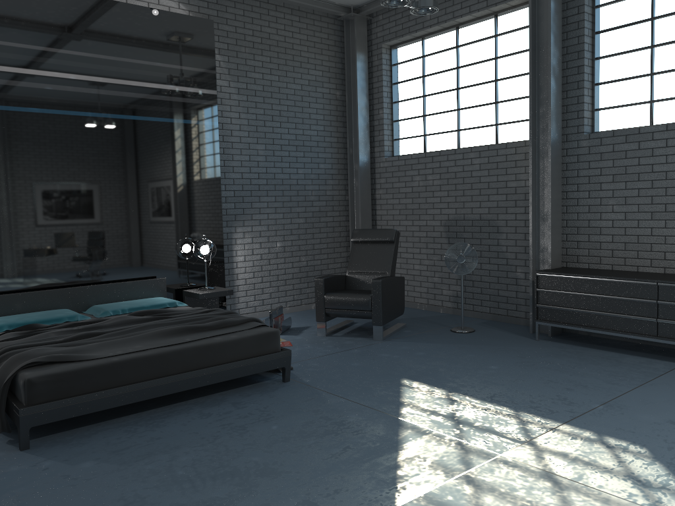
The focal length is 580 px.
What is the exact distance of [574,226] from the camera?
5899mm

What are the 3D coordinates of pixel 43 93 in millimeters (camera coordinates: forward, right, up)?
(5509, -2774, 1500)

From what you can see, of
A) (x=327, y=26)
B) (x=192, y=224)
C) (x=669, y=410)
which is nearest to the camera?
(x=669, y=410)

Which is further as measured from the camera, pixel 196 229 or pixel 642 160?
pixel 196 229

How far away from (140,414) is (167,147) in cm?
328

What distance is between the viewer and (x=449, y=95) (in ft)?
23.7

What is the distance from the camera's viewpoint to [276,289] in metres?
7.47

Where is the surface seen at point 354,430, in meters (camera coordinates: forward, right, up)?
(3.56, 0.11, -1.08)

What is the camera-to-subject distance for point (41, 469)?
10.3 feet

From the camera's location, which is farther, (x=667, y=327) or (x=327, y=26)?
(x=327, y=26)

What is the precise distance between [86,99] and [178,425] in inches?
143

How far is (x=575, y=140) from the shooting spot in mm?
5829

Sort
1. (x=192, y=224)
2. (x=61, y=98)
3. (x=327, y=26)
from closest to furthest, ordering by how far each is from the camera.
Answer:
(x=61, y=98) < (x=192, y=224) < (x=327, y=26)

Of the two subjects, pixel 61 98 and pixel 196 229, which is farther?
pixel 196 229

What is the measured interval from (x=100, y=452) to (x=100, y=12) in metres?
4.42

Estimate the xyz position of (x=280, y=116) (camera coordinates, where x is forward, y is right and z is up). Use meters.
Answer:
(7.40, -0.72, 1.73)

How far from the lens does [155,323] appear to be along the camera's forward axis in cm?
455

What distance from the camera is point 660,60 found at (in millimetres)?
5357

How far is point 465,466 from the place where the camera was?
3039 mm

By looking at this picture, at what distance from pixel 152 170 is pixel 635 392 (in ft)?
16.2

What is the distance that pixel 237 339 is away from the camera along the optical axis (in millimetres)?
4329

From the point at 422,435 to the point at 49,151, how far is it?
172 inches

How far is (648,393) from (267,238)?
4621 millimetres
